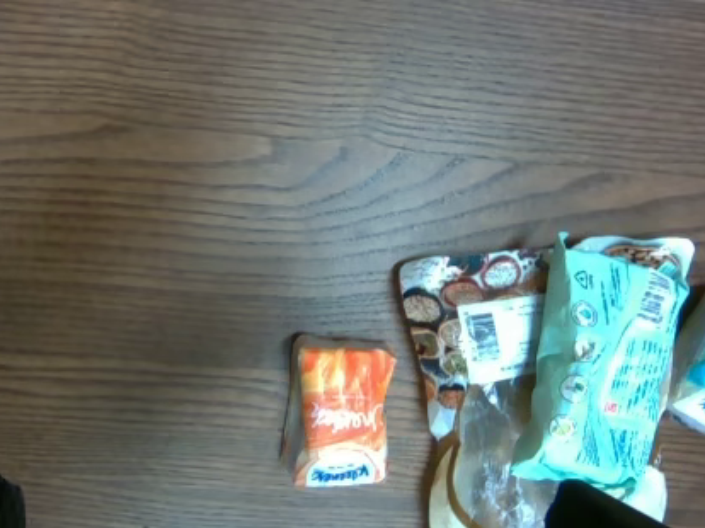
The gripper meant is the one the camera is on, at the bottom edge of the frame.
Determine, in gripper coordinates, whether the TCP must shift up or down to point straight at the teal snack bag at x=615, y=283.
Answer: down
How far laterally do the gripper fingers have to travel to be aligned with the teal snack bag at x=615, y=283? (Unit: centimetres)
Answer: 16.1 cm right
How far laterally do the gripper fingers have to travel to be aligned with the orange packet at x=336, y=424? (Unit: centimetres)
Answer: 2.9 cm right
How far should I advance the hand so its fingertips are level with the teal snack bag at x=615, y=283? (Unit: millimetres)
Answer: 171 mm
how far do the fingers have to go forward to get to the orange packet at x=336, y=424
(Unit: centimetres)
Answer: 15.1 cm
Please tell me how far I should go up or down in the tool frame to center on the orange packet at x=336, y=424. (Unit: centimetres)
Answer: 10.1 cm down
